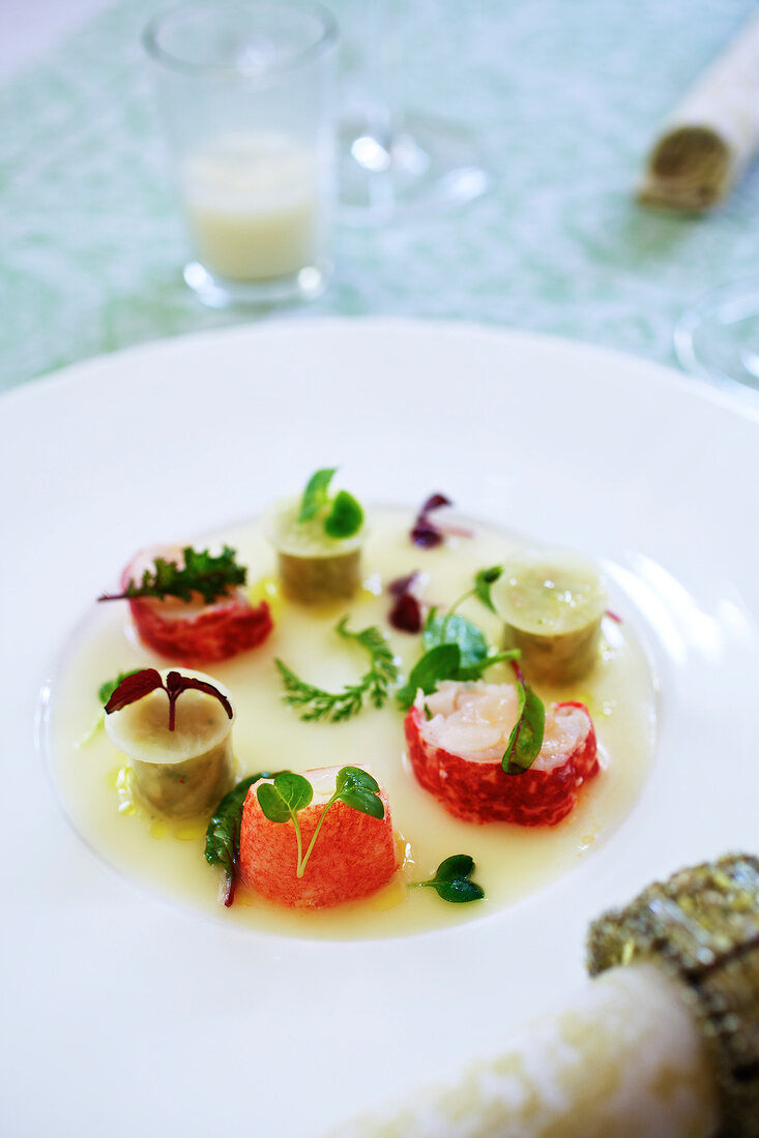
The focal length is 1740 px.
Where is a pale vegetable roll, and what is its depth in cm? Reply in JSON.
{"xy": [176, 741], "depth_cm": 34.6}
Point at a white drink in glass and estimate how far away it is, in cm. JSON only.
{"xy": [253, 206], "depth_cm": 51.0}
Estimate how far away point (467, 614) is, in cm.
40.4
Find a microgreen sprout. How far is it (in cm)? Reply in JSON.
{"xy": [228, 833], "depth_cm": 34.7}
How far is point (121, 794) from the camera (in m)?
0.359
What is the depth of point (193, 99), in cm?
49.7
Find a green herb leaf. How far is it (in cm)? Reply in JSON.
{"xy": [187, 577], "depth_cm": 38.7}
